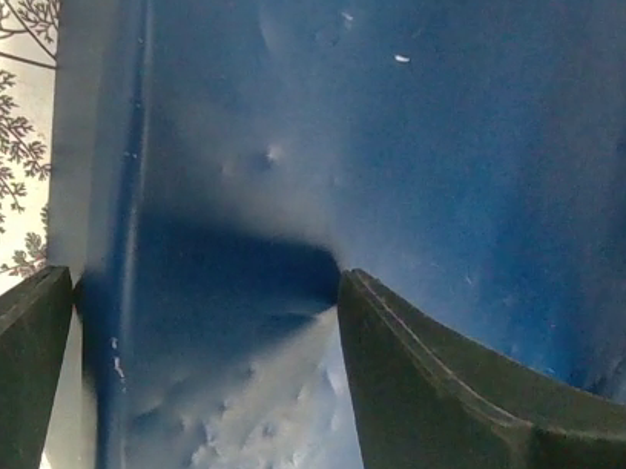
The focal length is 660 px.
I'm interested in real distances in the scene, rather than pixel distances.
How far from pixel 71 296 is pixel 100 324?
1.6cm

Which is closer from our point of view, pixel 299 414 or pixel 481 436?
pixel 481 436

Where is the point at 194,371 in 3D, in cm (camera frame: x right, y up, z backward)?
(-2.5, -2.9, -13.9)

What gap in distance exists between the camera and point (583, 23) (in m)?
0.17

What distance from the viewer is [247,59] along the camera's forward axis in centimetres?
13.2

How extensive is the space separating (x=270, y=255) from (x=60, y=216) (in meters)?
0.06

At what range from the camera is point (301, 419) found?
0.508 feet

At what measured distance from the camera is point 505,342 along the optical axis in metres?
0.18

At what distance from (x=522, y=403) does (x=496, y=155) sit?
0.321ft

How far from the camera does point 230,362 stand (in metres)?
0.14

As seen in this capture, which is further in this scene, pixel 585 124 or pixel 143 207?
pixel 585 124

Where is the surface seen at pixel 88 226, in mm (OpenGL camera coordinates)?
(-47, 2, -133)

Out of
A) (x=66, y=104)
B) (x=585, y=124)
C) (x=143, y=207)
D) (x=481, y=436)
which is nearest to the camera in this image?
(x=481, y=436)

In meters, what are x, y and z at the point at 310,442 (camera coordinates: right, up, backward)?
(-0.001, -0.048, -0.157)

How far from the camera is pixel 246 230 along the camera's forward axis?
0.456ft

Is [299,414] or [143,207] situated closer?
[143,207]

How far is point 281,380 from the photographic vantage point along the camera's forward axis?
0.492ft

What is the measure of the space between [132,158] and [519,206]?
3.92 inches

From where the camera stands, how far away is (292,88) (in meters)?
0.14

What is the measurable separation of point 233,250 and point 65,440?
61mm

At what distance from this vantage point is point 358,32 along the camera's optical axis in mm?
143

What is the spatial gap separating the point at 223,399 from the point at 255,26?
0.260 feet

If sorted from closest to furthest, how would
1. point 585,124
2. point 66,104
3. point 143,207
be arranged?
1. point 143,207
2. point 66,104
3. point 585,124
